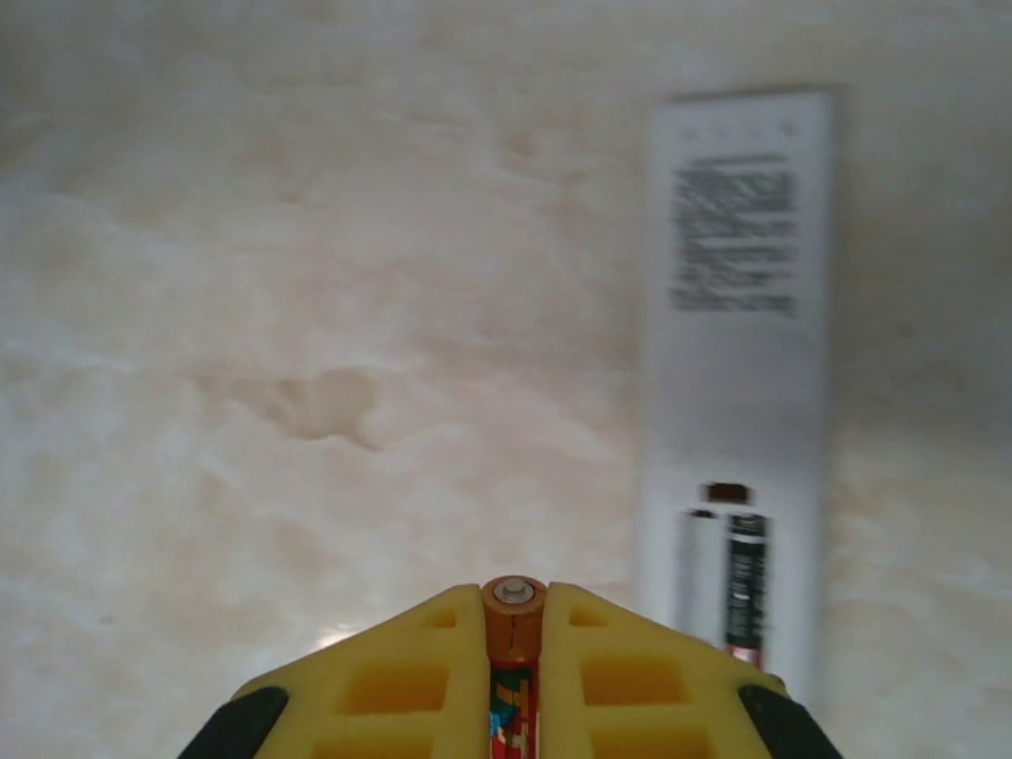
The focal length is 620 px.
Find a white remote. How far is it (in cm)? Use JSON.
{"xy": [739, 222], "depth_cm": 16.6}
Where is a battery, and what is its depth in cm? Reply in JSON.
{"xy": [747, 528], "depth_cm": 16.2}
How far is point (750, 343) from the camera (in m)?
0.163
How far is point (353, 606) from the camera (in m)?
0.212
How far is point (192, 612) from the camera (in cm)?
22.9
